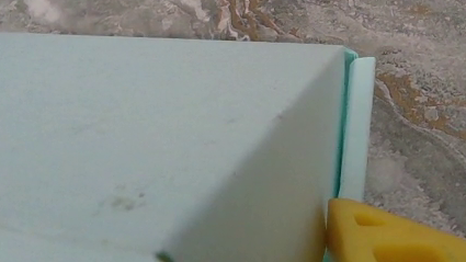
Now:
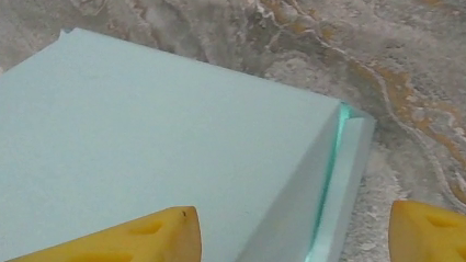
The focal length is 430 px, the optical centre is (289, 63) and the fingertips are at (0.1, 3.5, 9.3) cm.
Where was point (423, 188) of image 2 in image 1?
[458, 194]
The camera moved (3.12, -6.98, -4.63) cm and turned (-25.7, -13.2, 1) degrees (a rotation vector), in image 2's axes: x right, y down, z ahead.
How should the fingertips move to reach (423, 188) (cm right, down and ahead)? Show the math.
In image 1: (458, 194)
Lens distortion: small
Without the rotation = (458, 194) rotated by (25.7, 13.2, -1) degrees = (580, -4)
Shift in y = -4 - 188 = -192 px
Pixels from centre = -4 - 63 = -67 px
Depth = (focal length * move down - pixels from centre * move ahead) / shift = (430 * (-6.98) - (-67) * (-4.63)) / (-192) = (-3001.4 - 310.21) / (-192) = -3311.61 / (-192) = 17.2 cm
Right of the camera = (x - centre x) * depth / focal length = (423 - 289) * 17.2 / 430 = 5.4 cm
Down from the camera = (y - centre y) * depth / focal length = (188 - 63) * 17.2 / 430 = 5.0 cm
From the fingertips = (right, down, depth) - fingertips = (5.4, 5.0, 17.2) - (0.1, 3.5, 9.3) = (5.3, 1.5, 7.9) cm
Is that point where the fingertips would close? no
